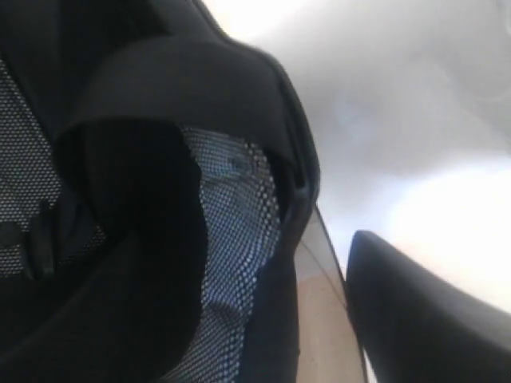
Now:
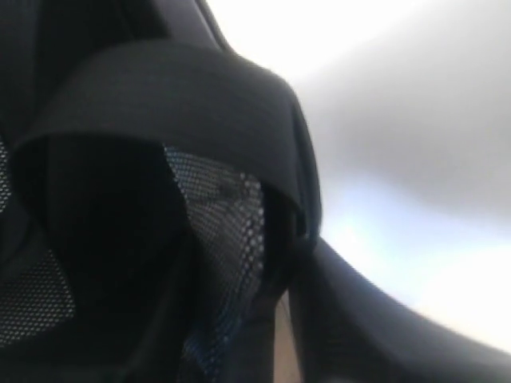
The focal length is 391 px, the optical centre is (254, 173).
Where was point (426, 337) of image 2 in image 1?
on the gripper
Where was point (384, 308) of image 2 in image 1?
on the gripper
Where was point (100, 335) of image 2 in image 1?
on the gripper
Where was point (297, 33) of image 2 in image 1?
[274, 23]
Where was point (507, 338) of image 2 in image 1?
[482, 290]
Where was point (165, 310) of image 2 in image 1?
on the gripper
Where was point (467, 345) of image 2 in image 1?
on the gripper
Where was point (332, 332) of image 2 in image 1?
on the gripper
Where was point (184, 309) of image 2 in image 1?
on the gripper
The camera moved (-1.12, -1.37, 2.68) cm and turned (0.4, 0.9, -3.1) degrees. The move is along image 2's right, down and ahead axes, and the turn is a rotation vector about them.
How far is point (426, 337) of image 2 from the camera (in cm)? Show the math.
Same point in image 1: it moves with the camera, so can't triangulate
Depth ≈ 6.4 cm
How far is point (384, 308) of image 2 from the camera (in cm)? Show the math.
Same point in image 1: it moves with the camera, so can't triangulate
Depth ≈ 7.6 cm
